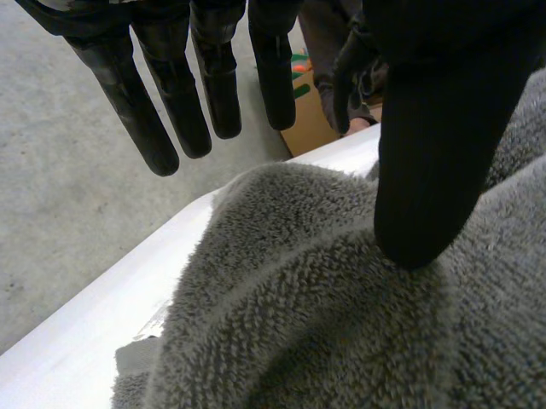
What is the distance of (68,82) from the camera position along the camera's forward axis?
702 millimetres

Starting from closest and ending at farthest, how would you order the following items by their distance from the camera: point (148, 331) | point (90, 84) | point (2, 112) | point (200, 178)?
point (148, 331) < point (2, 112) < point (90, 84) < point (200, 178)

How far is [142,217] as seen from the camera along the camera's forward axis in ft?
2.496

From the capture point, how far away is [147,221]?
0.768m

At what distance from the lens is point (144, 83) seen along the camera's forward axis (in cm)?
86.5

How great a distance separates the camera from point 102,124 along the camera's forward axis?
74.1 centimetres

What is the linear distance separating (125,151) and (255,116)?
1.933ft

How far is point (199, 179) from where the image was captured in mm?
934

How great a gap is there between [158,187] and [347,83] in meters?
0.650

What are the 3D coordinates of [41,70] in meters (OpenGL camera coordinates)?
(-0.464, 0.274, -0.663)

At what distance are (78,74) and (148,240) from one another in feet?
1.299

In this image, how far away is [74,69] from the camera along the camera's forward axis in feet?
2.360

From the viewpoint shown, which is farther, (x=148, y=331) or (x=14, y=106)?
(x=14, y=106)

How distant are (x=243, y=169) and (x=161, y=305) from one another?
2.616 ft

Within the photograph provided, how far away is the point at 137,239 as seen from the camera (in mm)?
736

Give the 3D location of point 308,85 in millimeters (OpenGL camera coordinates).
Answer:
(113, 400, -1097)

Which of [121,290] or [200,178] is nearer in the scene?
[121,290]

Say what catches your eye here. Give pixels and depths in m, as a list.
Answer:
- brown cardboard box (309,129): 1.158 m
